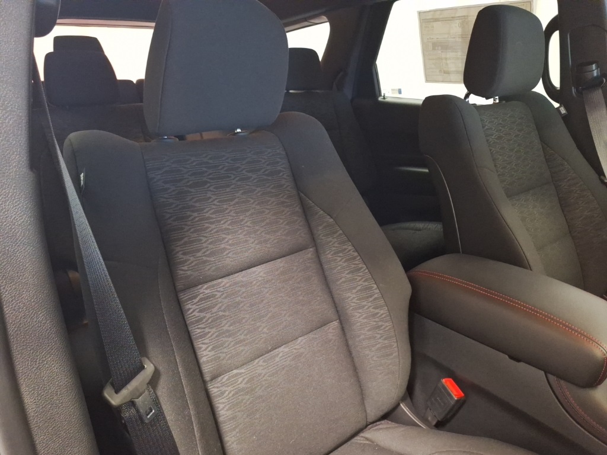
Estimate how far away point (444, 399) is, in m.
0.763
